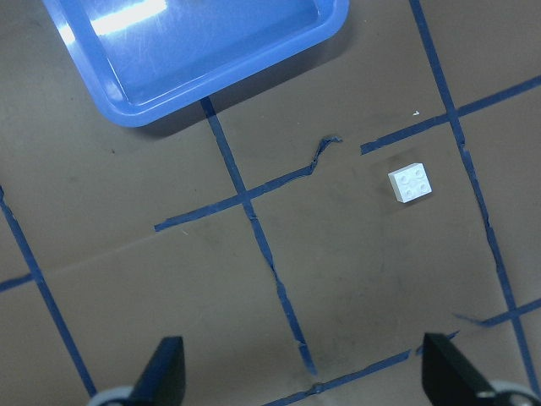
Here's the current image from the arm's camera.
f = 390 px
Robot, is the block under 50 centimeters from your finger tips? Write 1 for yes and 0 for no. 1
